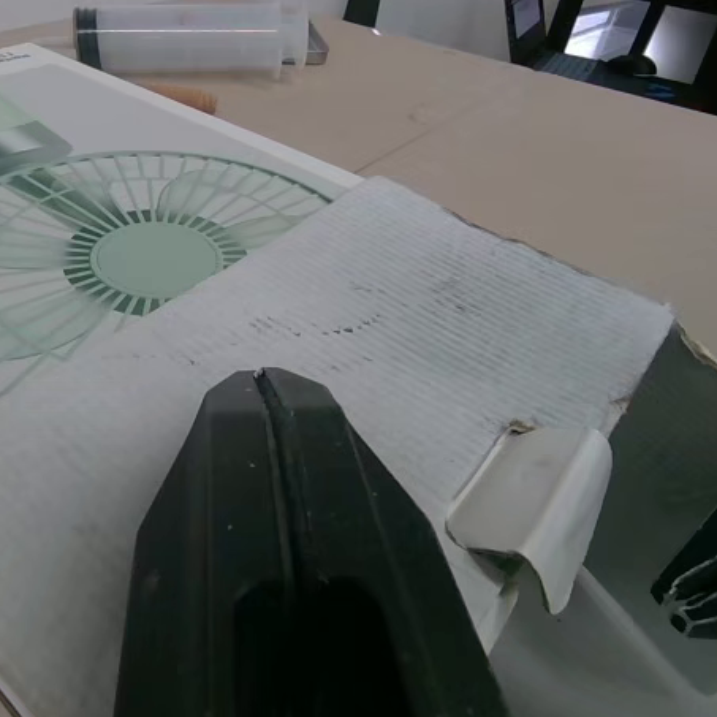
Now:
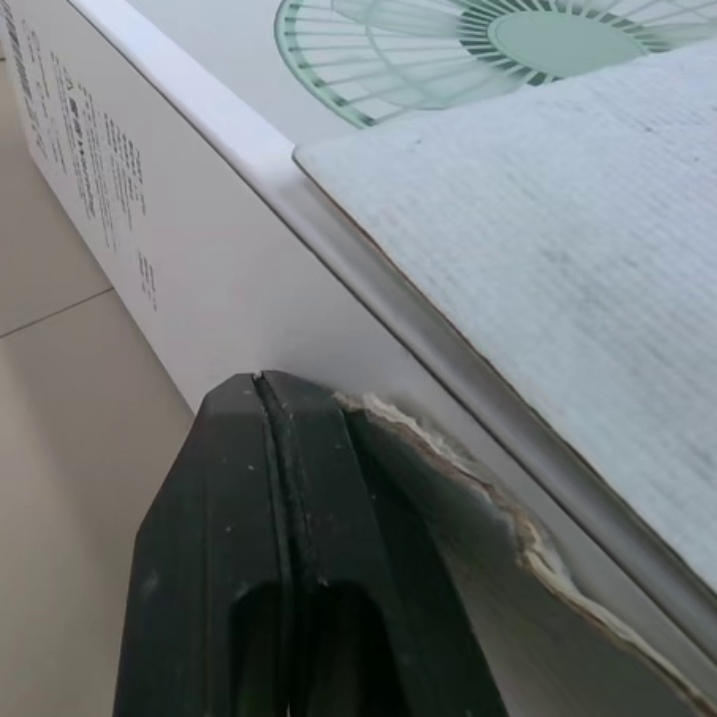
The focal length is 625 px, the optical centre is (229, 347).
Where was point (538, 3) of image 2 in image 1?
[141, 214]
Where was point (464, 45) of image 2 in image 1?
[67, 274]
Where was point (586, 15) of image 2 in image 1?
[179, 221]
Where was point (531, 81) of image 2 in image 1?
[117, 307]
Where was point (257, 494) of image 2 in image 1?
on the gripper
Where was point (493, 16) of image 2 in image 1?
[98, 236]
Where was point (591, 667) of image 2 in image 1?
on the gripper
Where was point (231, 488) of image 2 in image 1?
on the gripper
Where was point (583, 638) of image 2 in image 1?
on the gripper
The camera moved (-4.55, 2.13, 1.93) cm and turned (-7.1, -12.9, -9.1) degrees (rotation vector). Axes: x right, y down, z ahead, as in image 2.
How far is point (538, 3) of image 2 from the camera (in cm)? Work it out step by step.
Match in image 1: (141, 214)
Lens distortion: small
Without the rotation = (141, 214) rotated by (7.1, 12.9, 9.1) degrees = (311, 129)
Shift in x = 311 - 538 = -227 px
Pixels from centre = 311 - 229 = 82 px
Depth = (focal length * move right - pixels from centre * move ahead) / shift = (625 * (-4.55) - 82 * 1.93) / (-227) = (-2843.75 - 158.26) / (-227) = -3002.01 / (-227) = 13.2 cm
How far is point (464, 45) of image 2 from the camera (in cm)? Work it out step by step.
Match in image 1: (67, 274)
Lens distortion: small
Without the rotation = (67, 274) rotated by (7.1, 12.9, 9.1) degrees = (228, 184)
Shift in x = 228 - 464 = -236 px
Pixels from centre = 228 - 229 = -1 px
Depth = (focal length * move right - pixels from centre * move ahead) / shift = (625 * (-4.55) - (-1) * 1.93) / (-236) = (-2843.75 - (-1.93)) / (-236) = -2841.82 / (-236) = 12.0 cm
